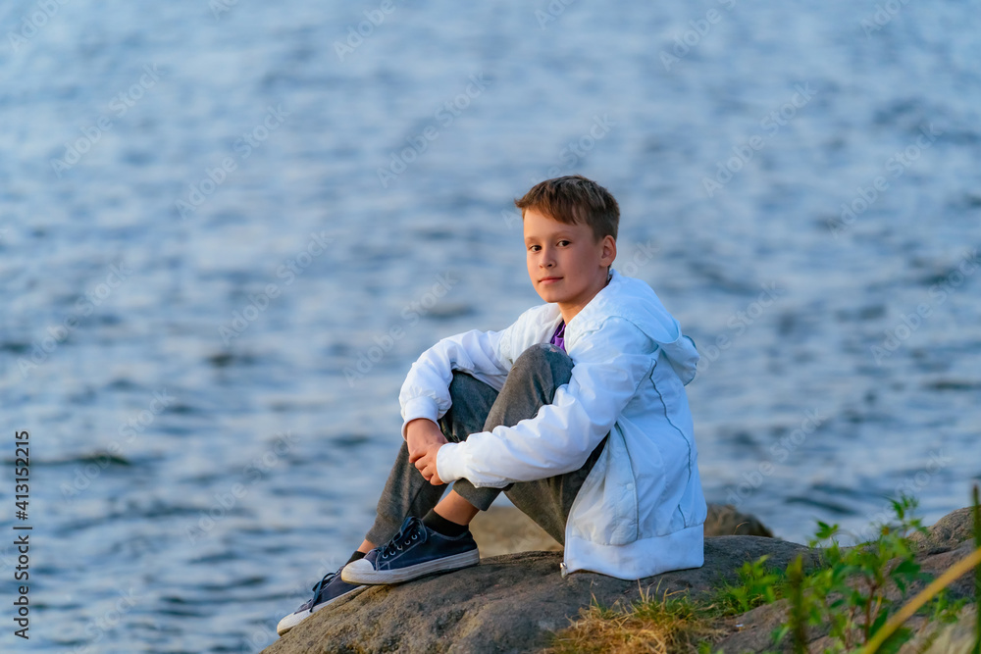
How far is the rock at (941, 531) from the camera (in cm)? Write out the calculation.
Endpoints: (915, 550), (972, 517)
Real span ≈ 20.5 cm
Apparent span = √((972 - 915)² + (550 - 517)²) = 66 px
Focal length ≈ 2050 px
Distance from the camera = focal length · real span / apparent span = 2050 · 20.5 / 66 = 636.7 cm
